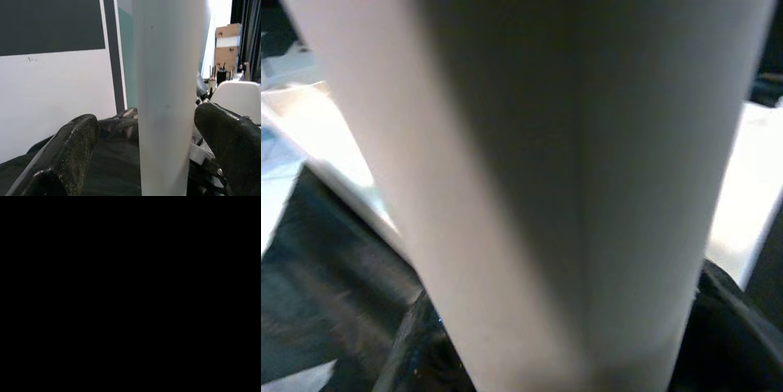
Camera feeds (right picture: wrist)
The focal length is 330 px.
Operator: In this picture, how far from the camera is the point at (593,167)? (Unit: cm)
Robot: ~4.3 cm
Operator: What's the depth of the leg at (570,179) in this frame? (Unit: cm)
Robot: ~4.4 cm
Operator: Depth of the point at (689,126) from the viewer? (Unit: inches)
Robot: ~1.8 in
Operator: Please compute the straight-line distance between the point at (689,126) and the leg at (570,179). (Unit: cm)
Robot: ~1.8 cm
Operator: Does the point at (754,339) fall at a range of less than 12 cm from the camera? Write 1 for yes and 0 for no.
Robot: 1
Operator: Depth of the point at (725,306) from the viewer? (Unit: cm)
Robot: ~6.1 cm
